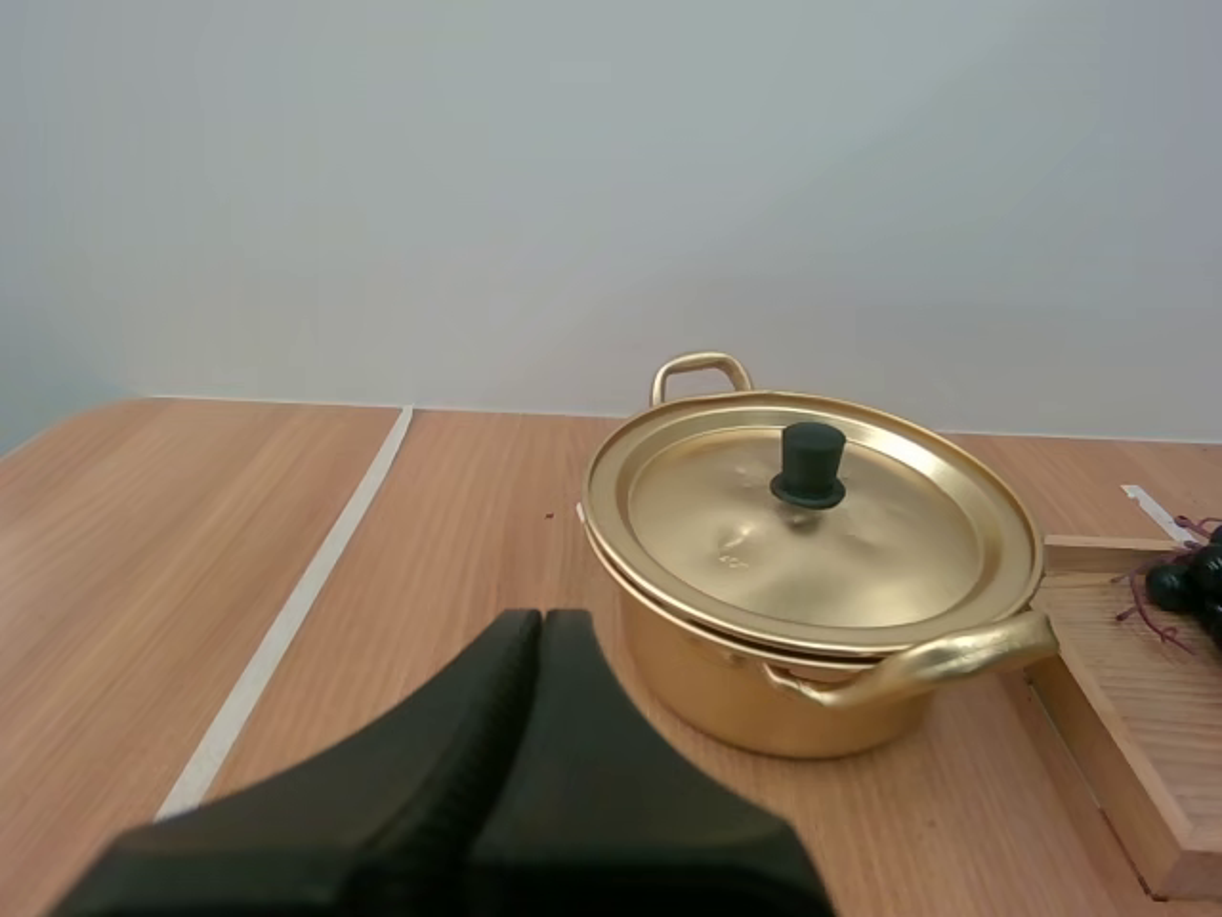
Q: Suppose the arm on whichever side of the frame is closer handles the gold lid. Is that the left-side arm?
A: No
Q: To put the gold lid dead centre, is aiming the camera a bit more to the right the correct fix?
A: Yes
